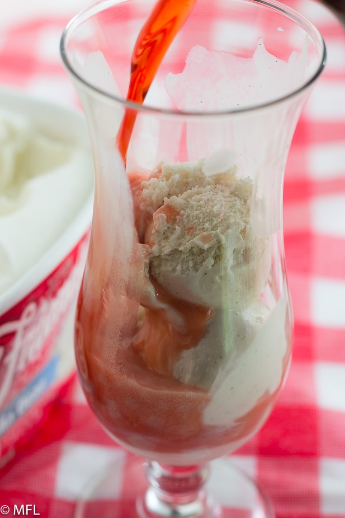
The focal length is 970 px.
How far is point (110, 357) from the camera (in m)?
0.320
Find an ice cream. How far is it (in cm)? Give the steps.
Pixel: (185, 321)
Edges: (172, 462), (203, 159)
Size in pixels = √((203 − 172)² + (462 − 159)²) = 305 px
Real size ≈ 9.8 cm
Distance from the camera = focal length × real size / size in pixels = 970 × 9.8 / 305 = 31.2 cm
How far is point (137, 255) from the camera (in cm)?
30.7
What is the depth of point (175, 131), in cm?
29.0
